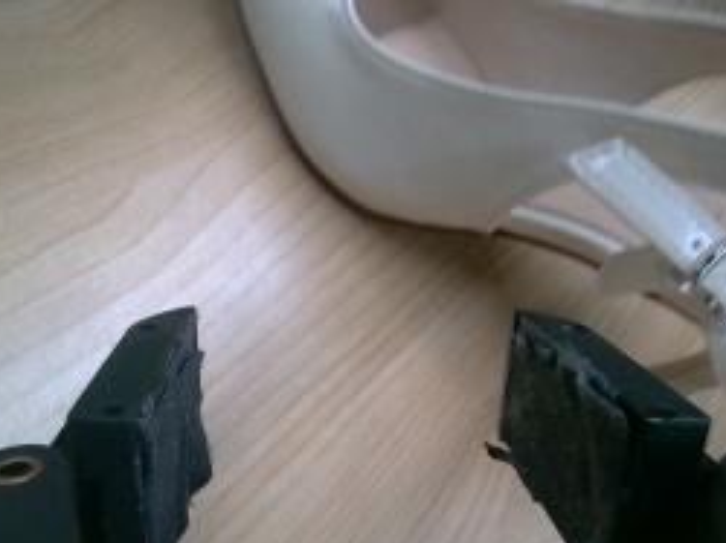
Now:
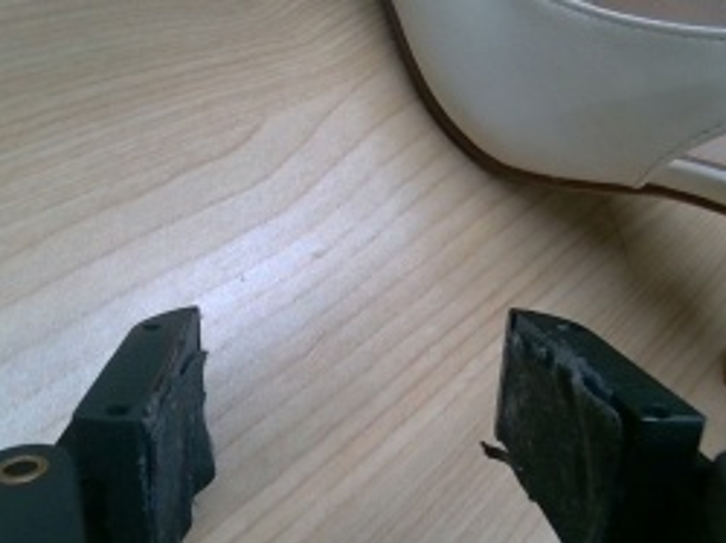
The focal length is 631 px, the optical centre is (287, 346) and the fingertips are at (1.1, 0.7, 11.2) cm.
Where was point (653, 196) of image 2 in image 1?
[505, 240]
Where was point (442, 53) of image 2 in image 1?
[305, 109]
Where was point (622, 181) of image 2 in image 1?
[475, 227]
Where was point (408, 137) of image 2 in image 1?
[280, 190]
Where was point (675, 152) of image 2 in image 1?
[513, 202]
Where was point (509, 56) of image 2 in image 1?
[362, 113]
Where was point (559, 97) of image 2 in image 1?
[408, 152]
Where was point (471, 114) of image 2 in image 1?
[339, 165]
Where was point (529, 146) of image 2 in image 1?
[392, 195]
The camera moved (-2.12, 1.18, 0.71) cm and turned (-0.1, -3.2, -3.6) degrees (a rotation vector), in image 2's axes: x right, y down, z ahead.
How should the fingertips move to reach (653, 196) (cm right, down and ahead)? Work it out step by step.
Match in image 1: (505, 240)
Lens distortion: small
With the camera's turn undone = (505, 240) rotated by (0.1, 3.2, 3.6) degrees = (552, 252)
Disparity in x = 552 - 653 = -101 px
Pixels from centre = 552 - 287 = 265 px
Depth = (focal length * move right - pixels from centre * move ahead) / disparity = (631 * (-2.12) - 265 * 0.71) / (-101) = (-1337.72 - 188.15) / (-101) = -1525.87 / (-101) = 15.1 cm
Right of the camera = (x - centre x) * depth / focal length = (653 - 287) * 15.1 / 631 = 8.8 cm
Down from the camera = (y - centre y) * depth / focal length = (196 - 346) * 15.1 / 631 = -3.6 cm
Offset = (right, down, depth) - fingertips = (8.8, -3.6, 15.1) - (1.1, 0.7, 11.2) = (7.7, -4.3, 3.9) cm
Would the fingertips close on that exact spot? no
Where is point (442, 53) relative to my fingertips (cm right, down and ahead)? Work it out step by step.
Match in image 1: (305, 109)
Lens distortion: small
With the camera's turn undone = (305, 109) rotated by (0.1, 3.2, 3.6) degrees = (355, 110)
Disparity in x = 355 - 442 = -87 px
Pixels from centre = 355 - 287 = 68 px
Depth = (focal length * move right - pixels from centre * move ahead) / disparity = (631 * (-2.12) - 68 * 0.71) / (-87) = (-1337.72 - 48.28) / (-87) = -1386 / (-87) = 15.9 cm
Right of the camera = (x - centre x) * depth / focal length = (442 - 287) * 15.9 / 631 = 3.9 cm
Down from the camera = (y - centre y) * depth / focal length = (53 - 346) * 15.9 / 631 = -7.4 cm
Offset = (right, down, depth) - fingertips = (3.9, -7.4, 15.9) - (1.1, 0.7, 11.2) = (2.8, -8.1, 4.7) cm
Would the fingertips close on that exact spot? no
